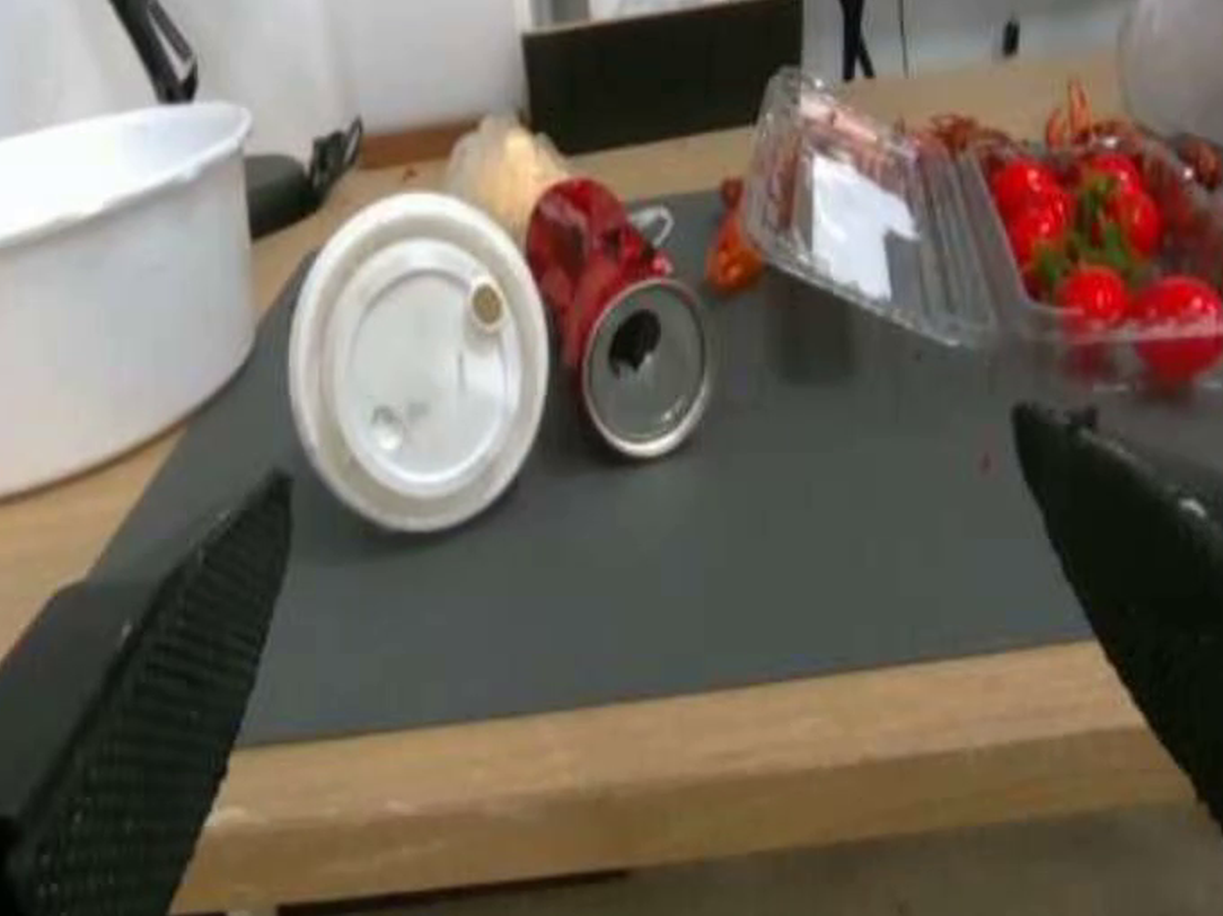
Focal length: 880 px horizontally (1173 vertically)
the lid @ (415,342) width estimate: 9 cm
